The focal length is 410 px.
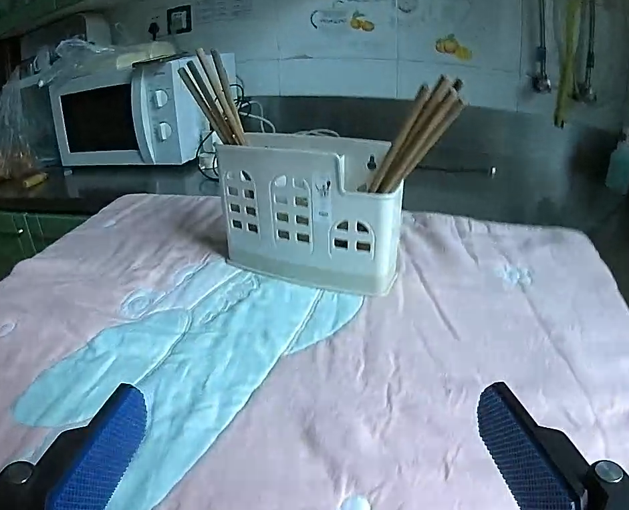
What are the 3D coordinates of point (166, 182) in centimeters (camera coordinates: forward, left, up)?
(82.5, 31.4, 15.6)

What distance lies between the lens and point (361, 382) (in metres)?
0.31

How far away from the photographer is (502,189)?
29.80 inches

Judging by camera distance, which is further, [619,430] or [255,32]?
[255,32]

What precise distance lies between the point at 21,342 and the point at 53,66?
2.851ft

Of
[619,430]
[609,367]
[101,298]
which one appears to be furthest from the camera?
[101,298]

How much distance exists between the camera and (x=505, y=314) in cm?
37.6

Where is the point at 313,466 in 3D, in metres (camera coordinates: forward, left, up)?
(0.243, 0.000, -0.137)

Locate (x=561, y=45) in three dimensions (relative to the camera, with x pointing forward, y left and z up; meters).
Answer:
(0.829, -0.641, 0.554)

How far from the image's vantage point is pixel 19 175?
0.99 m

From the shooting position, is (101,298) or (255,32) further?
(255,32)

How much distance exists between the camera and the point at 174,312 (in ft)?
1.29

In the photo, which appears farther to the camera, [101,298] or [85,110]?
[85,110]

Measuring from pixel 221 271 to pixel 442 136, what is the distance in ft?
2.64

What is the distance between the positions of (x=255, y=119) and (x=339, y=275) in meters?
0.66

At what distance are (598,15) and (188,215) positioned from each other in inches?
43.44

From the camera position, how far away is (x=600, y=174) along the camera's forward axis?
35.49 inches

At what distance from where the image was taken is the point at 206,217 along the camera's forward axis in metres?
0.60

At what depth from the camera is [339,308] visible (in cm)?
39.9

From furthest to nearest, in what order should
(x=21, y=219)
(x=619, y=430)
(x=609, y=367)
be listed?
1. (x=21, y=219)
2. (x=609, y=367)
3. (x=619, y=430)

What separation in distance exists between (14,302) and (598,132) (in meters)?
1.30

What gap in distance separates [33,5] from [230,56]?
0.63 metres

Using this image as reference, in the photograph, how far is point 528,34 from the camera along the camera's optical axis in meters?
0.85
